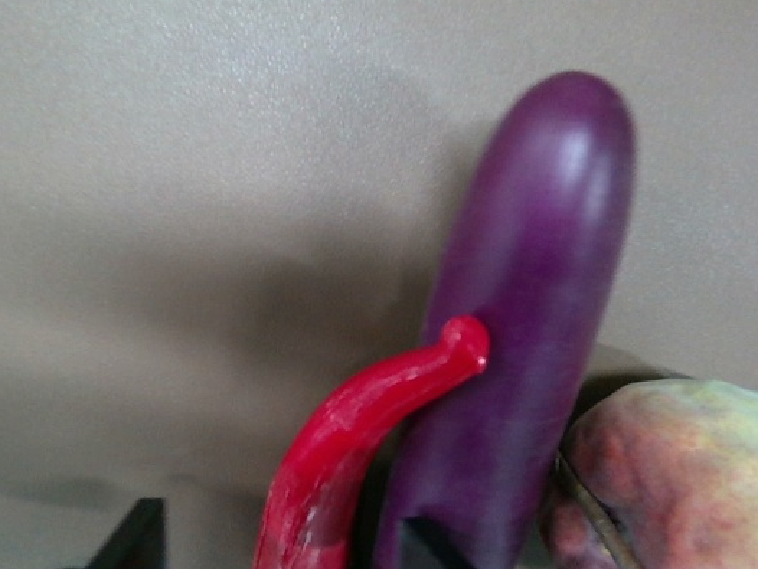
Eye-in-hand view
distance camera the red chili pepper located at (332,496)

0.141 m

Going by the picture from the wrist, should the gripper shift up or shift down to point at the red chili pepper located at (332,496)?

up

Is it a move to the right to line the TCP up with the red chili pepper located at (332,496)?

yes

